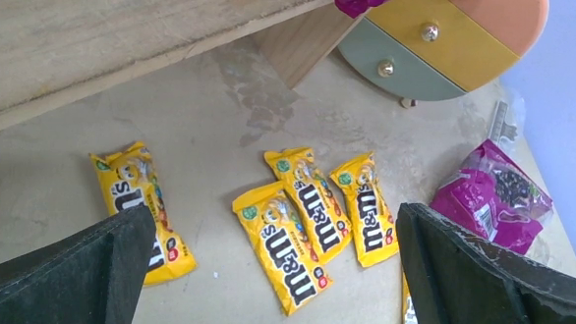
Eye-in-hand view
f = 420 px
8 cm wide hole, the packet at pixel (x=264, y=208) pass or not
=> Yep.
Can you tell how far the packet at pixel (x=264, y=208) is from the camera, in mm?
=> The camera is 423 mm from the packet at pixel (x=264, y=208).
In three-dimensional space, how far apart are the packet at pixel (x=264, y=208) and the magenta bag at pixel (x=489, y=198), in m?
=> I'd say 0.292 m.
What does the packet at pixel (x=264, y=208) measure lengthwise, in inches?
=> Around 4.8 in long.
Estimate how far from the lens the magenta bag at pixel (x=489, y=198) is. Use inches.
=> That's 20.7 in.
